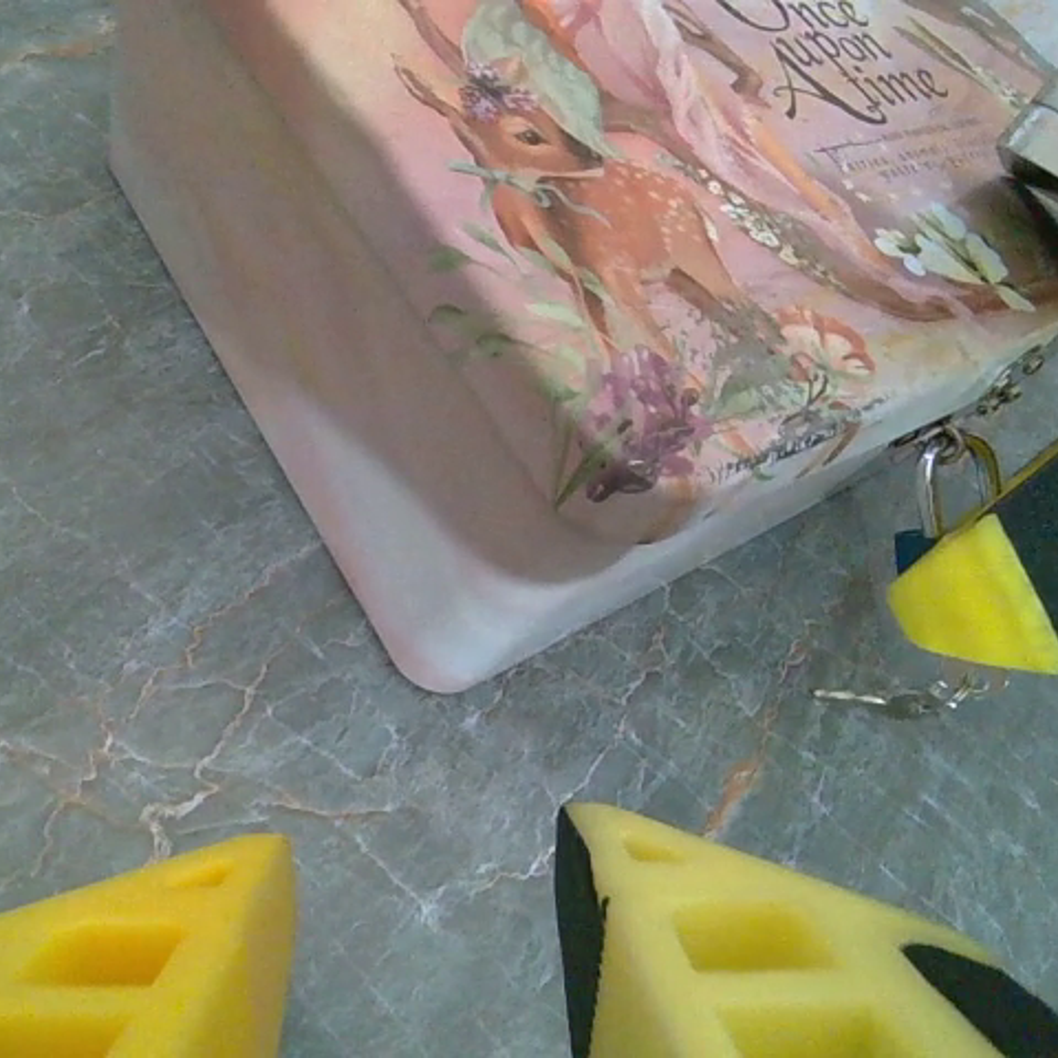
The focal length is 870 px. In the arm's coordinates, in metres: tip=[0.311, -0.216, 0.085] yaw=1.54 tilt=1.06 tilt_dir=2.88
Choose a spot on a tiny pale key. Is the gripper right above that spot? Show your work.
Tiny pale key: at (902, 704)
Going straight down, the gripper lands at: (274, 936)
Gap right in the image ≈ 0.164 m
Gap up in the image ≈ 0.062 m
Image right, in the arm's axes = (cos(yaw), sin(yaw)) = (cos(1.54), sin(1.54)) = (0.031, 1.000)
Image up, in the arm's axes = (-sin(yaw), cos(yaw)) = (-1.000, 0.031)
Move = gap right × image right + gap up × image up = 0.164 × (0.031, 1.000) + 0.062 × (-1.000, 0.031) = (-0.057, 0.166) m
Goal = tip + move = (0.311, -0.216) + (-0.057, 0.166) = (0.254, -0.050) m
Length of the move = √((-0.057)² + 0.166²) = 0.176 m
Lined up (within 0.02 m)? 0.176 ≥ 0.02, so no
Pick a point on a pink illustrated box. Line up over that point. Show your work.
Pink illustrated box: at (600, 265)
Going straight down, the gripper lands at: (274, 936)
Gap right in the image ≈ 0.021 m
Gap up in the image ≈ 0.082 m
Image right, in the arm's axes = (cos(yaw), sin(yaw)) = (cos(1.54), sin(1.54)) = (0.031, 1.000)
Image up, in the arm's axes = (-sin(yaw), cos(yaw)) = (-1.000, 0.031)
Move = gap right × image right + gap up × image up = 0.021 × (0.031, 1.000) + 0.082 × (-1.000, 0.031) = (-0.081, 0.024) m
Goal = tip + move = (0.311, -0.216) + (-0.081, 0.024) = (0.230, -0.192) m
Length of the move = √((-0.081)² + 0.024²) = 0.084 m
Lined up before moving (within 0.02 m)? 0.084 ≥ 0.02, so no
